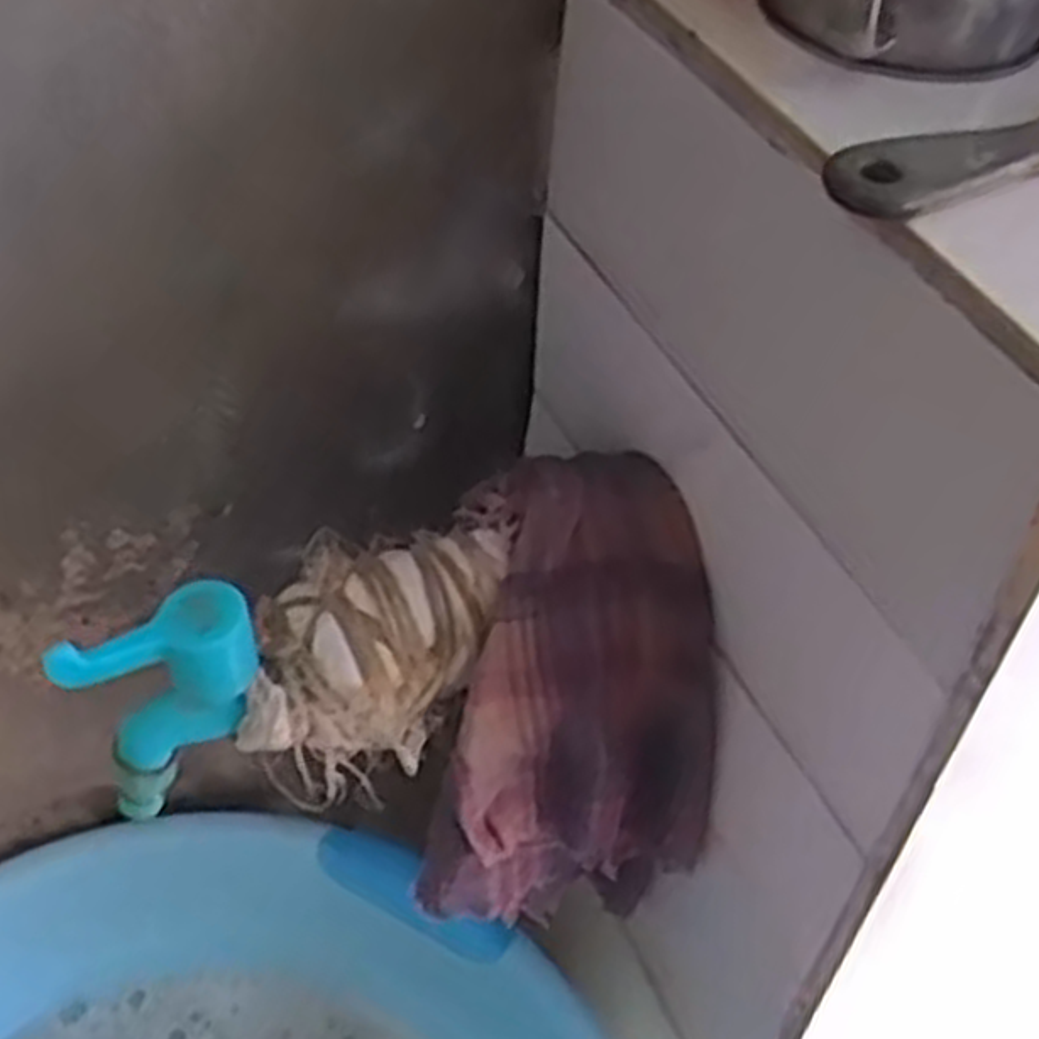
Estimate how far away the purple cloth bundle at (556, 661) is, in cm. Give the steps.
Endpoints: (631, 451), (538, 920)
Real size ≈ 19.6 cm
Size in the image = √((631 - 538)² + (920 - 451)²) = 478 px
Focal length ≈ 1270 px
Distance = focal length · real size / size in the image = 1270 · 19.6 / 478 = 52.1 cm
